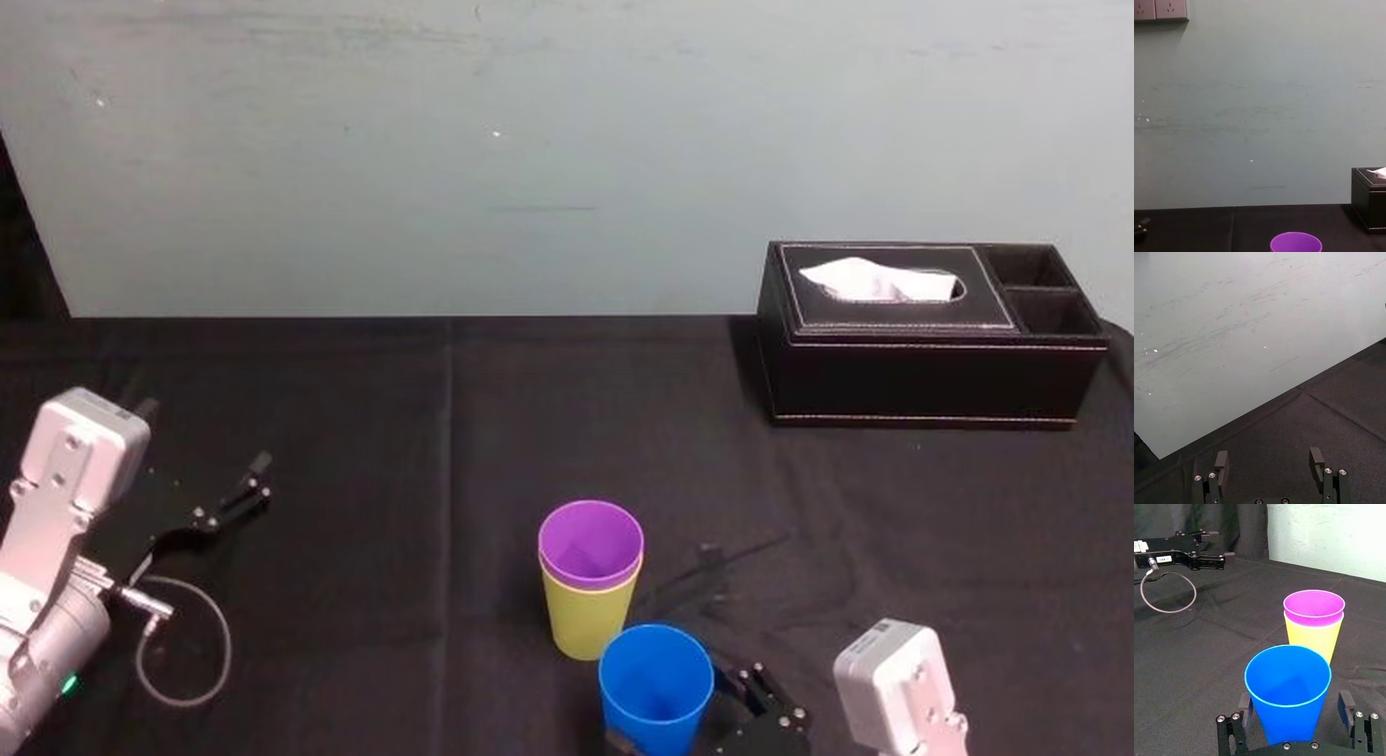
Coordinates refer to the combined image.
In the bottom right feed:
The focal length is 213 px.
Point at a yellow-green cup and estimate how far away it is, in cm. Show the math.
Pixel: (1312, 640)
Opposite edges: (1284, 615), (1339, 631)
Size in pixels = √((1339 - 1284)² + (631 - 615)²) = 57 px
Real size ≈ 5.9 cm
Depth = focal length × real size / size in pixels = 213 × 5.9 / 57 = 22.0 cm
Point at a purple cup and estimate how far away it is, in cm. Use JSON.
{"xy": [1313, 607], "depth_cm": 25.7}
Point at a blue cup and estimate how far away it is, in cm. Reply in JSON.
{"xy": [1288, 694], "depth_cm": 21.2}
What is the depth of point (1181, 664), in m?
0.289
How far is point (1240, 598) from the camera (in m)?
0.459
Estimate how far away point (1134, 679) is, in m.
0.269
